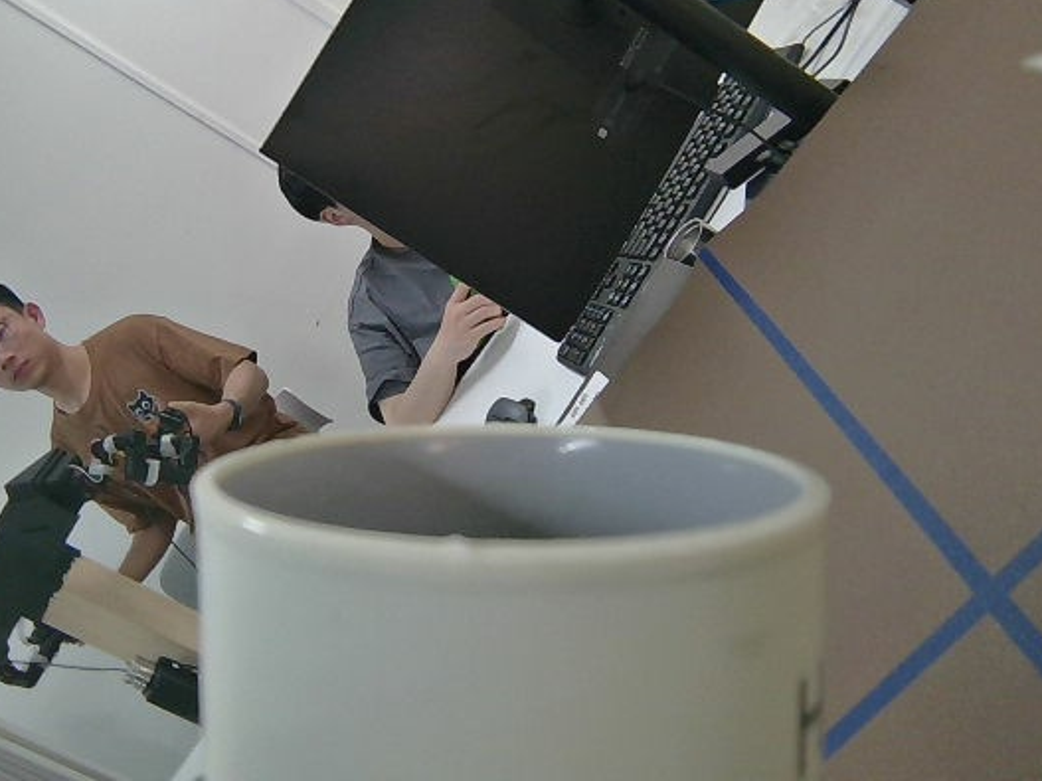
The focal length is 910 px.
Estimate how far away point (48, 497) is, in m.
1.553
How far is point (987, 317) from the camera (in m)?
0.436
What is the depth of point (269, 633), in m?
0.098
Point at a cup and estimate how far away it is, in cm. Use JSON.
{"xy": [485, 602], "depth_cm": 8.9}
